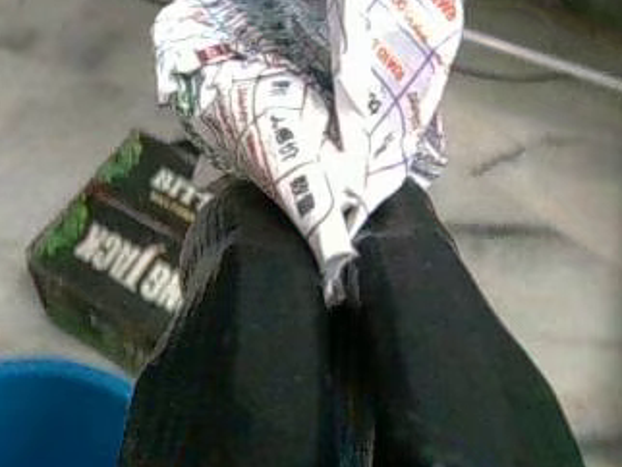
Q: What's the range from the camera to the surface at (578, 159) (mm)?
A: 1099 millimeters.
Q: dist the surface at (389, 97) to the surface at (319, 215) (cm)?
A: 1.6 centimeters.
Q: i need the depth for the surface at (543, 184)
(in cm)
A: 106.2 centimeters.
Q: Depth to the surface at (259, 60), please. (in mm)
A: 86 millimeters.
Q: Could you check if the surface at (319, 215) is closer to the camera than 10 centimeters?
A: Yes.
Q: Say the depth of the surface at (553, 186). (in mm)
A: 1065 millimeters.
